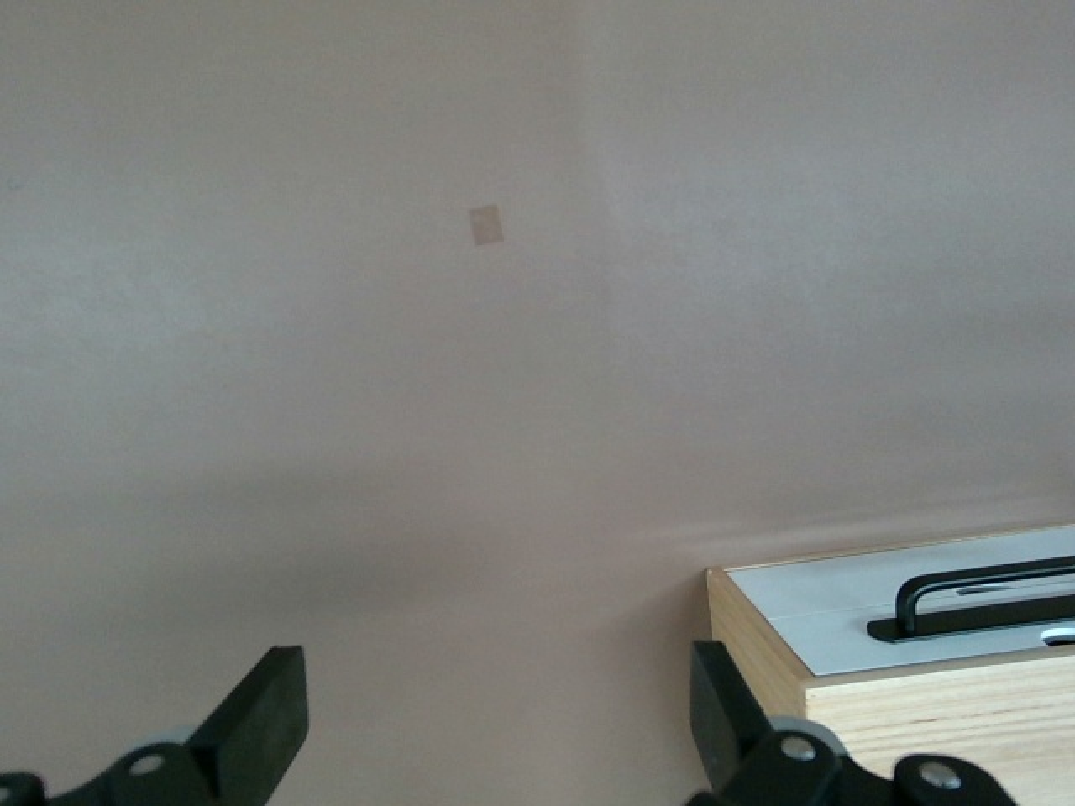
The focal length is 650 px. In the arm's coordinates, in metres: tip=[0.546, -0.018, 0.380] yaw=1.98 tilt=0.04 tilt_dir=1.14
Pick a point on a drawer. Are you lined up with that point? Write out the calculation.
Drawer: at (986, 697)
Where the gripper would land: (520, 430)
Offset right in the image ≈ 0.261 m
Offset up in the image ≈ -0.127 m
Image right, in the arm's axes = (cos(yaw), sin(yaw)) = (cos(1.98), sin(1.98)) = (-0.398, 0.917)
Image up, in the arm's axes = (-sin(yaw), cos(yaw)) = (-0.917, -0.398)
Move = offset right × image right + offset up × image up = 0.261 × (-0.398, 0.917) + (-0.127) × (-0.917, -0.398) = (0.013, 0.290) m
Goal = tip + move = (0.546, -0.018) + (0.013, 0.290) = (0.559, 0.272) m
Length of the move = √(0.013² + 0.290²) = 0.290 m
Lined up (within 0.02 m)? 0.290 ≥ 0.02, so no
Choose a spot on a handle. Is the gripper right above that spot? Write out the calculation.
Handle: at (909, 625)
Where the gripper would land: (520, 430)
Offset right in the image ≈ 0.245 m
Offset up in the image ≈ -0.107 m
Image right, in the arm's axes = (cos(yaw), sin(yaw)) = (cos(1.98), sin(1.98)) = (-0.398, 0.917)
Image up, in the arm's axes = (-sin(yaw), cos(yaw)) = (-0.917, -0.398)
Move = offset right × image right + offset up × image up = 0.245 × (-0.398, 0.917) + (-0.107) × (-0.917, -0.398) = (0.001, 0.267) m
Goal = tip + move = (0.546, -0.018) + (0.001, 0.267) = (0.547, 0.249) m
Length of the move = √(0.001² + 0.267²) = 0.267 m
Lined up (within 0.02 m)? 0.267 ≥ 0.02, so no
